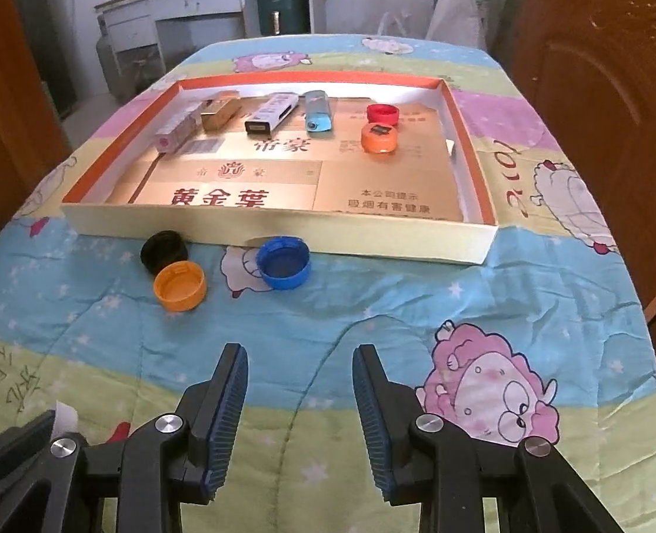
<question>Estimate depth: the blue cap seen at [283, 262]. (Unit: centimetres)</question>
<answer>About 21.0 cm from the camera.</answer>
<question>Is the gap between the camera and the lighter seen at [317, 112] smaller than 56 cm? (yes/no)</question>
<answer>Yes</answer>
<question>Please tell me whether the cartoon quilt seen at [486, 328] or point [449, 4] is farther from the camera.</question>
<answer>It's point [449, 4].</answer>
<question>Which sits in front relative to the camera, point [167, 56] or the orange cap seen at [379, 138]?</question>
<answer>The orange cap seen at [379, 138].</answer>
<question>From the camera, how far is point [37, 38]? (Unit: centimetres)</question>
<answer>The camera is 157.0 cm from point [37, 38].</answer>
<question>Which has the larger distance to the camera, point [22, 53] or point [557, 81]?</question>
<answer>point [557, 81]</answer>
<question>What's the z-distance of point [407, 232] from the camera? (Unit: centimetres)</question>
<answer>19.8 cm from the camera.</answer>
